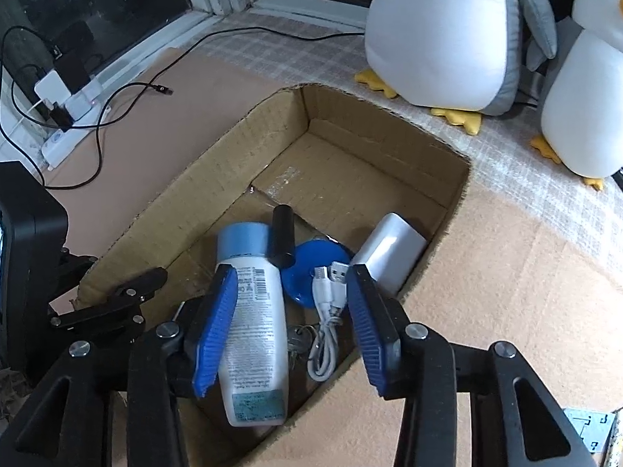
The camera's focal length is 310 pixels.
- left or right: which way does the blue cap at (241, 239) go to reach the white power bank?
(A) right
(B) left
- A
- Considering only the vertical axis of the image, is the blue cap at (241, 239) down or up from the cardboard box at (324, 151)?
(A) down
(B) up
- A
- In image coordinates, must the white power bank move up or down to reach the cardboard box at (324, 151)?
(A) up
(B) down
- A
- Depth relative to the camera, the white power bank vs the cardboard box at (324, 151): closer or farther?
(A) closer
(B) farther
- A
